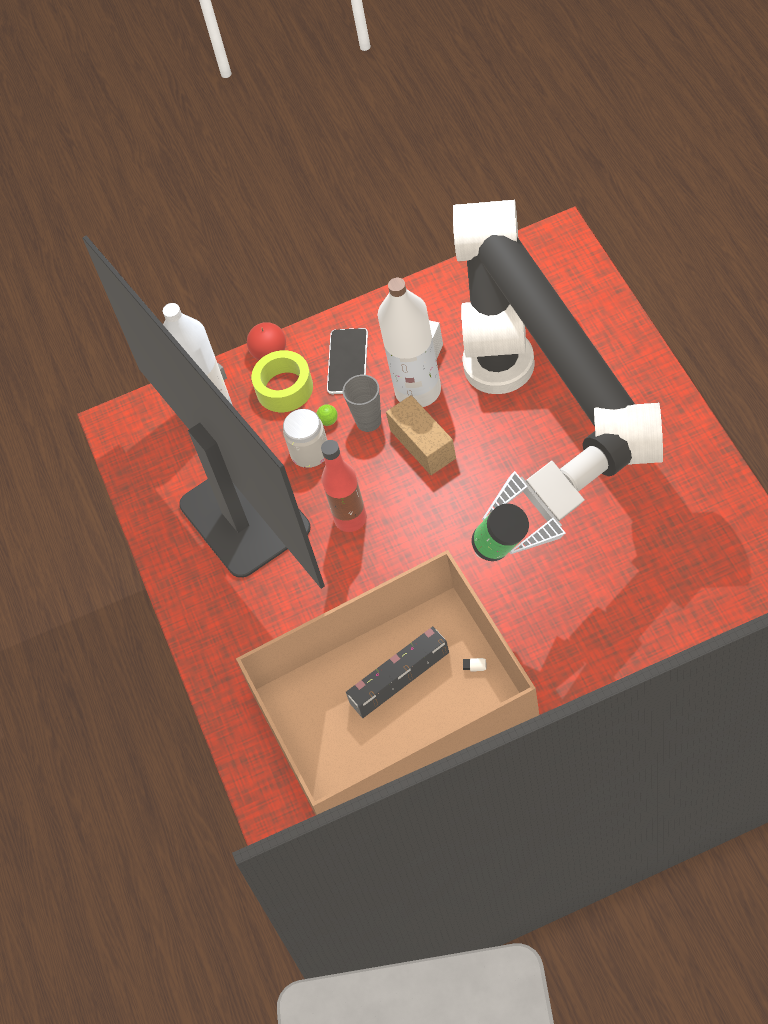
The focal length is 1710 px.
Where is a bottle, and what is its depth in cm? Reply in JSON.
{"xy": [409, 344], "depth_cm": 304.0}
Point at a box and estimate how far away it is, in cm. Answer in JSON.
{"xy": [397, 672], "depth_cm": 286.6}
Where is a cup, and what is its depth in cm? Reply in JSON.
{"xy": [363, 401], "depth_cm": 318.9}
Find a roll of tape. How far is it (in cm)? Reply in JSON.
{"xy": [277, 367], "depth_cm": 327.3}
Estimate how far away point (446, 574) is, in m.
2.944
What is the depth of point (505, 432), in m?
3.149
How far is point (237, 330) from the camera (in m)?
4.135
